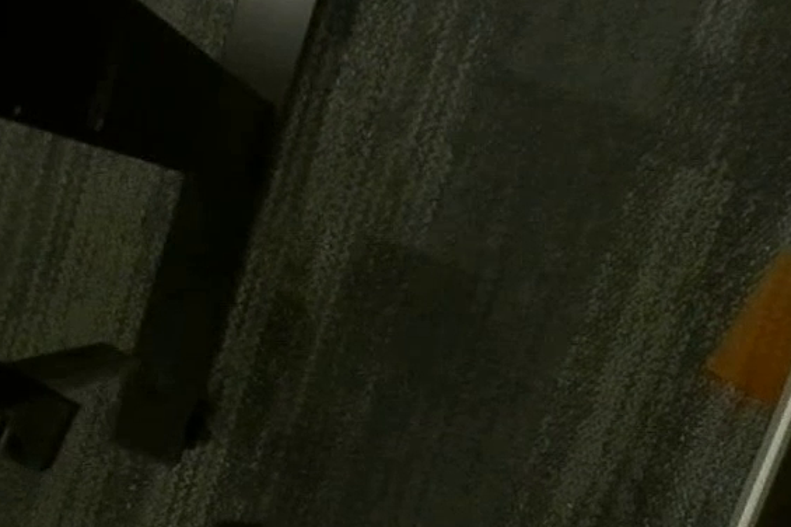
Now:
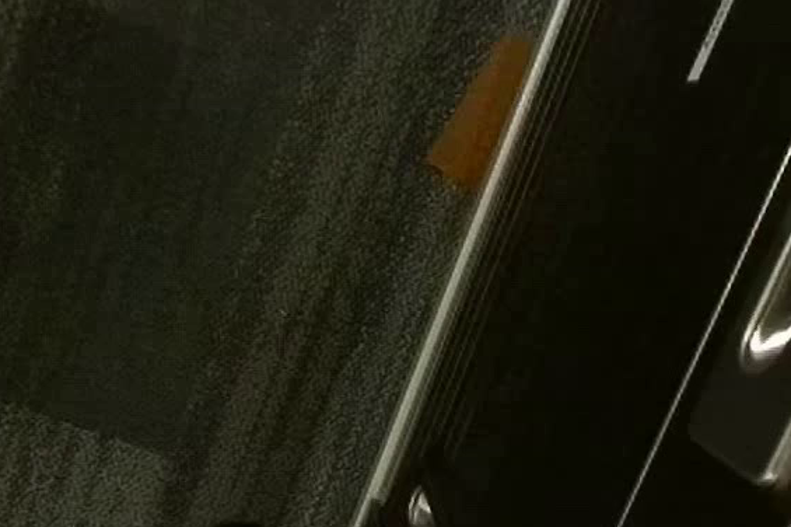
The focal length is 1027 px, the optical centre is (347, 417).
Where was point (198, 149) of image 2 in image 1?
[494, 362]
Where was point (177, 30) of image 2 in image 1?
[478, 263]
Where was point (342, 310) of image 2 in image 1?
[625, 502]
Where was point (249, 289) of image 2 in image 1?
[538, 484]
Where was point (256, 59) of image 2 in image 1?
[548, 284]
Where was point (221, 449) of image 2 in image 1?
out of view
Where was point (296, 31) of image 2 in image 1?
[584, 259]
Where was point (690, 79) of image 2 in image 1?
out of view
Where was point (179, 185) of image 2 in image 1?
[477, 394]
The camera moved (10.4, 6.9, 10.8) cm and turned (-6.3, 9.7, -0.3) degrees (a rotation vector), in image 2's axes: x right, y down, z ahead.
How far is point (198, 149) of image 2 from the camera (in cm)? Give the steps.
Same point in image 1: (494, 362)
Lens distortion: small
Without the rotation = (494, 362) rotated by (6.3, -9.7, 0.3) degrees = (320, 249)
Disparity in x = 320 - 198 = 122 px
Pixels from centre = 320 - 347 = -27 px
Depth = (focal length * move right - pixels from centre * move ahead) / disparity = (1027 * 10.4 - (-27) * 10.8) / 122 = (10680.8 - (-291.6)) / 122 = 10972.4 / 122 = 89.9 cm
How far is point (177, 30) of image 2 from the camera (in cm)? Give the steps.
Same point in image 1: (478, 263)
Lens distortion: small
Without the rotation = (478, 263) rotated by (6.3, -9.7, 0.3) degrees = (305, 147)
Disparity in x = 305 - 177 = 128 px
Pixels from centre = 305 - 347 = -42 px
Depth = (focal length * move right - pixels from centre * move ahead) / disparity = (1027 * 10.4 - (-42) * 10.8) / 128 = (10680.8 - (-453.6)) / 128 = 11134.4 / 128 = 87.0 cm
